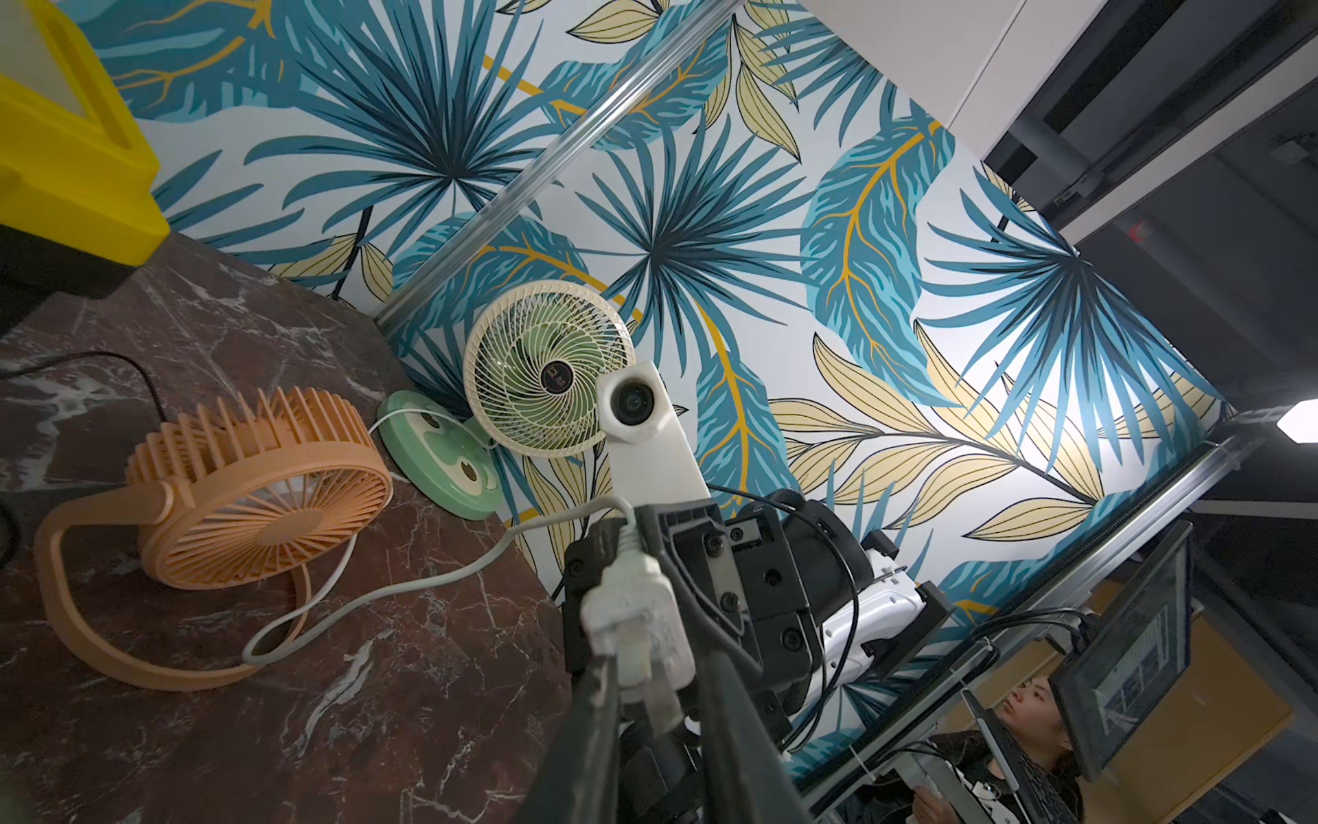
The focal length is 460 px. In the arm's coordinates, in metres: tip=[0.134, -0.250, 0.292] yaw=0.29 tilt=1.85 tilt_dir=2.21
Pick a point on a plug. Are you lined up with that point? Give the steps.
Plug: pixel (638, 622)
Where the gripper would land if it went straight down: (657, 671)
Offset right in the picture ≈ -0.010 m
Offset up in the picture ≈ 0.000 m
Picture right, in the arm's axes = (cos(yaw), sin(yaw)) = (cos(0.29), sin(0.29)) = (0.958, 0.286)
Picture up, in the arm's axes = (-sin(yaw), cos(yaw)) = (-0.286, 0.958)
Move = offset right * picture right + offset up * picture up = -0.010 * (0.958, 0.286) + 0.000 * (-0.286, 0.958) = (-0.010, -0.003) m
Target = tip + move = (0.134, -0.250) + (-0.010, -0.003) = (0.124, -0.253) m
Distance to move = sqrt((-0.010)^2 + (-0.003)^2) = 0.010 m
Lined up (within 0.02 m)? 0.010 < 0.02, so yes
